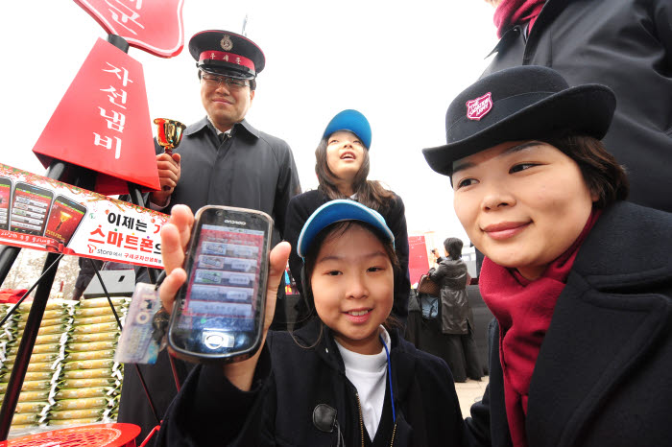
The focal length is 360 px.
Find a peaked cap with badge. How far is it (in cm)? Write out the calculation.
Position in the image: (520, 113)
Edges: (422, 150), (612, 92)
Span in pixels = sqrt((612 - 422)^2 + (150 - 92)^2) = 199 px
Physical span: about 26.9 cm
Distance from the camera = focal length * physical span / span in pixels = 360 * 26.9 / 199 = 48.7 cm
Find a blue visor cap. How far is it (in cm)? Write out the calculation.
Position in the image: (340, 216)
Edges: (301, 229), (379, 214)
Span in pixels = sqrt((379 - 301)^2 + (229 - 214)^2) = 79 px
Physical span: about 14.7 cm
Distance from the camera = focal length * physical span / span in pixels = 360 * 14.7 / 79 = 67.0 cm
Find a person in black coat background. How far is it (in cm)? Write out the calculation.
Position in the image: (354, 186)
Edges: (337, 115), (402, 322)
Span in pixels = sqrt((402 - 337)^2 + (322 - 115)^2) = 217 px
Physical span: about 63.0 cm
Distance from the camera = focal length * physical span / span in pixels = 360 * 63.0 / 217 = 104.5 cm
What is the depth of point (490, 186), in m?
0.500
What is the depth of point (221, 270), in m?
0.491
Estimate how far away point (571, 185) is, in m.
0.467
